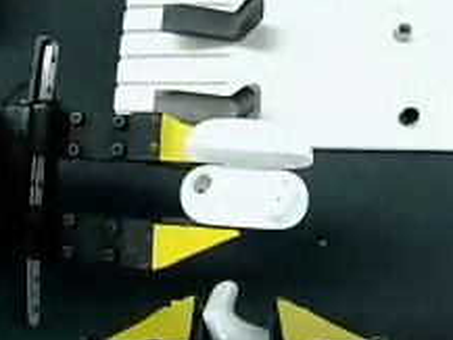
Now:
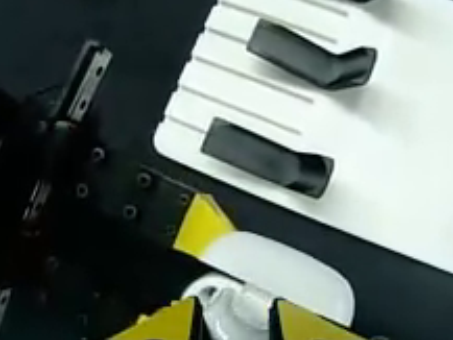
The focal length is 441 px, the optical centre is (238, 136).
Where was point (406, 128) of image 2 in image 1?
[309, 47]
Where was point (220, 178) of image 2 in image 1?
hidden
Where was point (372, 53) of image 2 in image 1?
out of view
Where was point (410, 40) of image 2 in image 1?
out of view
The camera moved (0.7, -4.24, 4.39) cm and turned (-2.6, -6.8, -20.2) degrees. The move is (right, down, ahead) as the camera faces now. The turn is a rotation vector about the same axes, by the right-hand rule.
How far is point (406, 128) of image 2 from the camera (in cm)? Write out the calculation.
Same point in image 1: (309, 47)
Lens distortion: too large to triangulate
Depth by eye: about 24.0 cm
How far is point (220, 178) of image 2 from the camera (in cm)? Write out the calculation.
Same point in image 1: hidden, so can't triangulate
Depth by eye: about 25.4 cm
